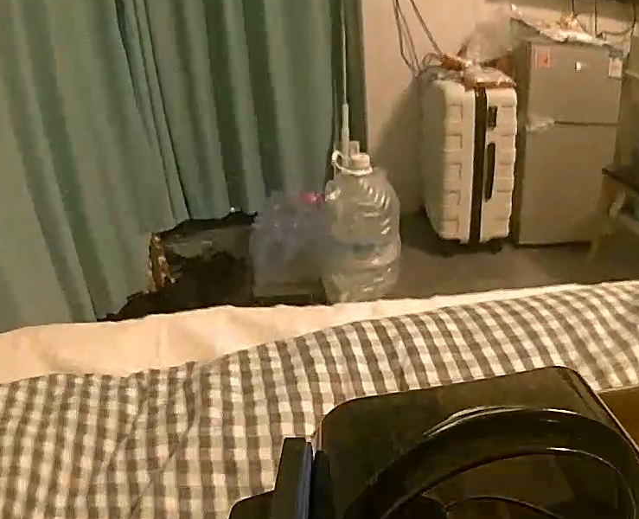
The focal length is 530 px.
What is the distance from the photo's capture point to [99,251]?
1564mm

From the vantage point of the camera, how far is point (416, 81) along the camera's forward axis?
207.0 cm

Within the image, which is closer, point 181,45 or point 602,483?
point 602,483

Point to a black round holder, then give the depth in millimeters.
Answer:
(492, 480), 93 millimeters

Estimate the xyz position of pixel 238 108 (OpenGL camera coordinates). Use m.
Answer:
(-0.334, 0.627, -2.125)

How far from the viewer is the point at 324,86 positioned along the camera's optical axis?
6.997 feet

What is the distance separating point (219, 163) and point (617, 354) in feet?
6.665

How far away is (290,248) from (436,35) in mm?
1043

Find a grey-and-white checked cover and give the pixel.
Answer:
(51, 489)

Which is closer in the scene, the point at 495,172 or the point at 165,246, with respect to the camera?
the point at 495,172

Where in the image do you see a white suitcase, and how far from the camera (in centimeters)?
(470, 159), 177.3 centimeters

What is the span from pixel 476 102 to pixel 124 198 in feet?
4.079

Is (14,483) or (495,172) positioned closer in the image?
(14,483)

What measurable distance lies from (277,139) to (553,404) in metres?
2.176

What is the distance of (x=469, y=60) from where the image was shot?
181.1cm

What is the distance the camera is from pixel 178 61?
202.4 centimetres

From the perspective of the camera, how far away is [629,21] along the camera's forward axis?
1.880m

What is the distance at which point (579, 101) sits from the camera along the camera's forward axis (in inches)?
67.37

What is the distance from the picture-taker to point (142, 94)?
6.573 ft

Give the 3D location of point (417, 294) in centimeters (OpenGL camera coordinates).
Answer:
(32.7, -11.5, -176.2)

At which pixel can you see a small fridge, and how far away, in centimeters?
(565,133), 175.8 centimeters
